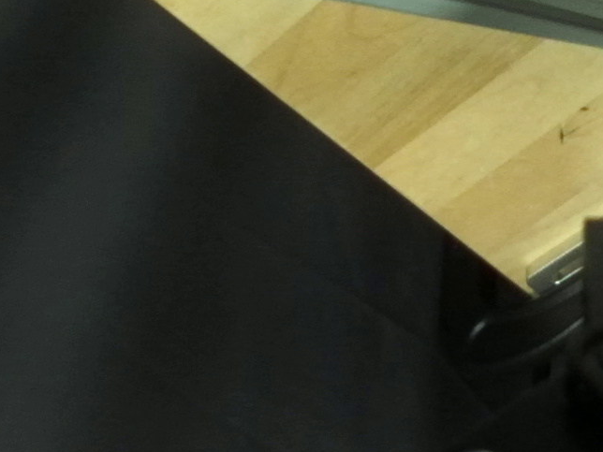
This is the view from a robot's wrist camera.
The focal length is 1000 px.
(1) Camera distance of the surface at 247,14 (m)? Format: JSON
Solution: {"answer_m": 0.399}
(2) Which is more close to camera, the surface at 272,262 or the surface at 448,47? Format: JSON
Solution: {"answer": "surface at 448,47"}
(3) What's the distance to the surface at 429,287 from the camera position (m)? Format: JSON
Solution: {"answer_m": 0.520}
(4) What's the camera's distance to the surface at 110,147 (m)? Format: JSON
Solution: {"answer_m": 0.471}
